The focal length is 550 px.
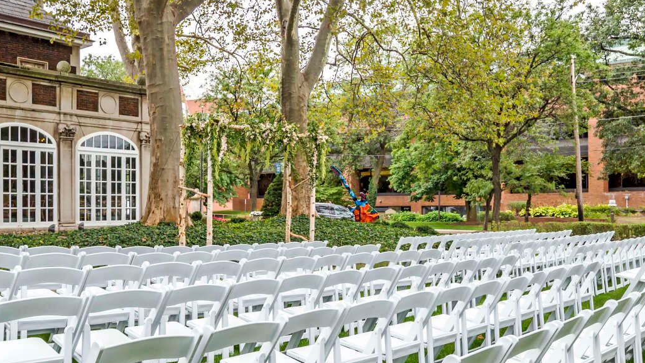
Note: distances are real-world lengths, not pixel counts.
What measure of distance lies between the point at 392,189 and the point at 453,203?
4775 millimetres

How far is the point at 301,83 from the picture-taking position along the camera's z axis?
16.1m

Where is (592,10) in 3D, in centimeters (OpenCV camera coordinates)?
(1264, -814, 2915)

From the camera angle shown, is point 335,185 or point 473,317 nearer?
point 473,317

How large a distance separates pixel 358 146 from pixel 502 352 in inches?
1498

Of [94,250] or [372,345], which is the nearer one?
[372,345]

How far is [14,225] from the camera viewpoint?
1342 cm

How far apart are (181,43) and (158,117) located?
20.8ft

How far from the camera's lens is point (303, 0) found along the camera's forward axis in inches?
619

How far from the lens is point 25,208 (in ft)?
45.2

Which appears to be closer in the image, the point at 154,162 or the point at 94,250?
the point at 94,250

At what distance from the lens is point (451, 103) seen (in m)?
16.2

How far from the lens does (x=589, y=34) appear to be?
94.5 feet

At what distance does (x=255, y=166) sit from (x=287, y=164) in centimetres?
2443

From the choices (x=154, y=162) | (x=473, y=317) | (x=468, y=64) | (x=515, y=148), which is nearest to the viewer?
(x=473, y=317)

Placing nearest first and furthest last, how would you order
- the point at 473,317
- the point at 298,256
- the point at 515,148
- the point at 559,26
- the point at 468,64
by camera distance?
the point at 473,317 < the point at 298,256 < the point at 468,64 < the point at 559,26 < the point at 515,148

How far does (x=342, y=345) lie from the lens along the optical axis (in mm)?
3789

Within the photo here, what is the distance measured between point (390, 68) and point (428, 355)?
14.3 m

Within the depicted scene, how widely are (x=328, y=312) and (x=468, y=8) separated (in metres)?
13.5

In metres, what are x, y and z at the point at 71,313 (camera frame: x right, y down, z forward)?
(-1.42, 0.75, 2.93)

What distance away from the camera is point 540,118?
24665mm

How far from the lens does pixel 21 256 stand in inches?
192

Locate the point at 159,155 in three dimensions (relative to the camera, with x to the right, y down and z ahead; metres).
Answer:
(-3.56, -0.57, 11.71)
